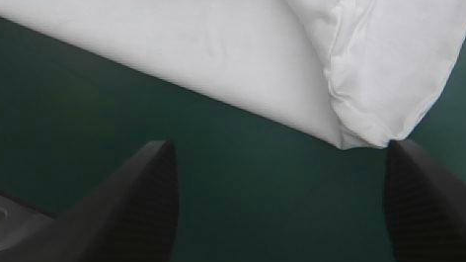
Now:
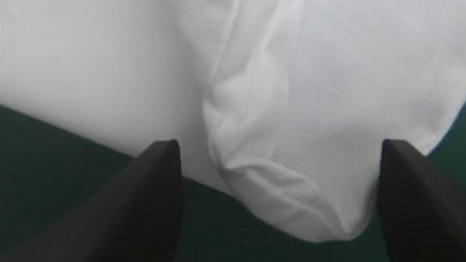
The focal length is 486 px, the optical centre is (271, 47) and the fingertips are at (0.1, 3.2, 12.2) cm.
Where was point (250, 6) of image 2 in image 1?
[344, 24]
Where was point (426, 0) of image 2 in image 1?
[425, 29]
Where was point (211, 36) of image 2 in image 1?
[328, 36]
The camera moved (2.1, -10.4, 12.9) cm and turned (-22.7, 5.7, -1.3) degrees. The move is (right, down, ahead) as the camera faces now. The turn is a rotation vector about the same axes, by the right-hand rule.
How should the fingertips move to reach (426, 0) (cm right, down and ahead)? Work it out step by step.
Match in image 1: (425, 29)
Lens distortion: small
With the camera's turn undone = (425, 29) rotated by (22.7, -5.7, 1.3) degrees = (388, -171)
Parallax in y = -171 - 0 = -171 px
Pixels from centre = -171 - 47 = -218 px
Depth = (focal length * move down - pixels from centre * move ahead) / parallax = (486 * (-10.4) - (-218) * 12.9) / (-171) = (-5054.4 - (-2812.2)) / (-171) = -2242.2 / (-171) = 13.1 cm
Right of the camera = (x - centre x) * depth / focal length = (426 - 271) * 13.1 / 486 = 4.2 cm
Down from the camera = (y - centre y) * depth / focal length = (0 - 47) * 13.1 / 486 = -1.3 cm
Offset = (right, down, depth) - fingertips = (4.2, -1.3, 13.1) - (0.1, 3.2, 12.2) = (4.1, -4.5, 0.9) cm
Between the fingers? no
